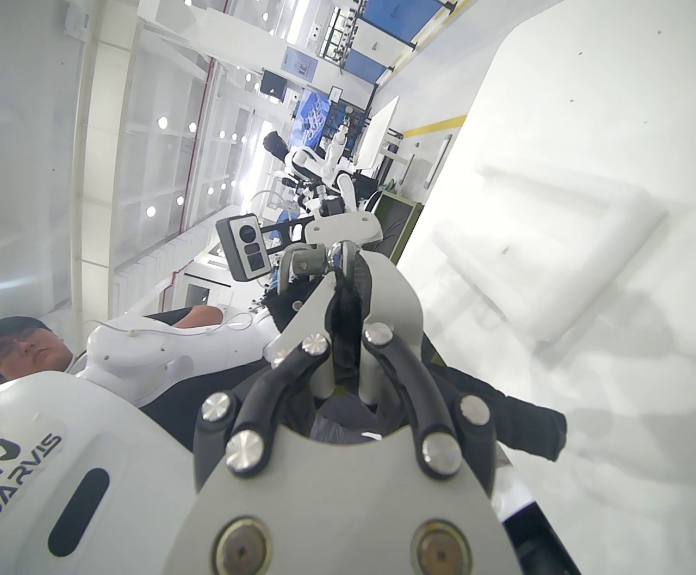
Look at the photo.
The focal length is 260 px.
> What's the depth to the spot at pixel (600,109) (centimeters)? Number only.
28.0
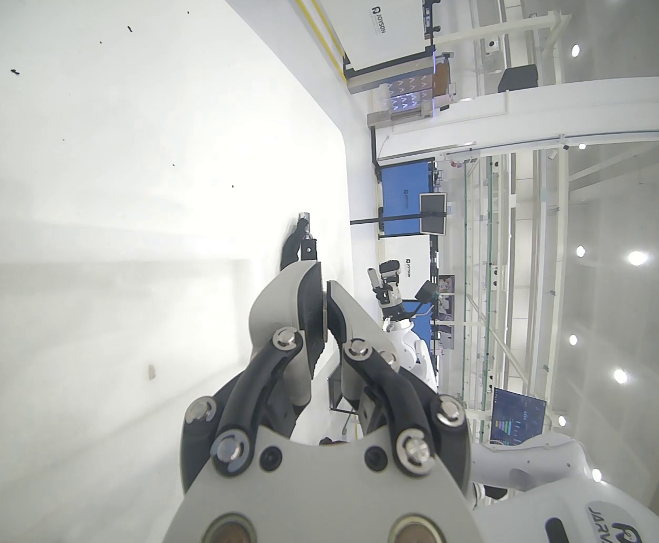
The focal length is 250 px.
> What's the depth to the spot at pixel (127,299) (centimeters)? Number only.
18.1
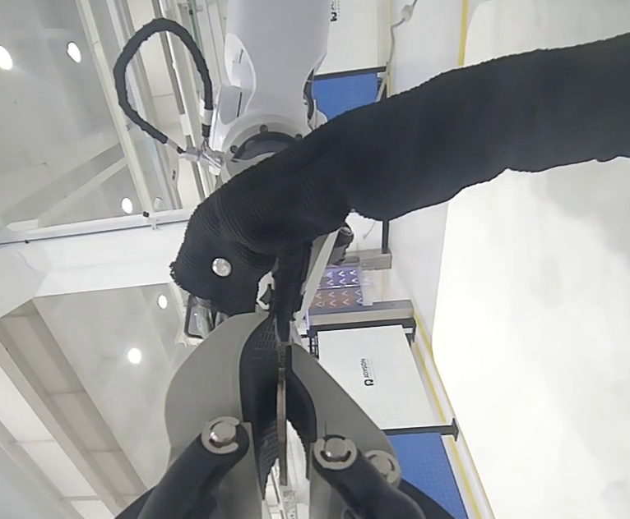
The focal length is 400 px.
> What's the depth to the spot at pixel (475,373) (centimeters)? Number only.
59.6
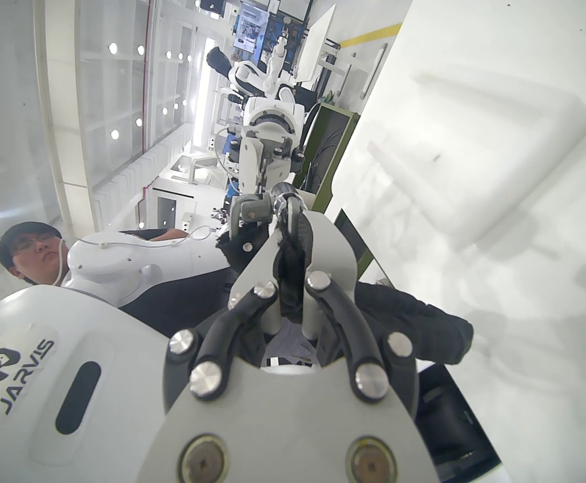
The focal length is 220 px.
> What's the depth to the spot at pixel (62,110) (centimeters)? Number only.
310.2
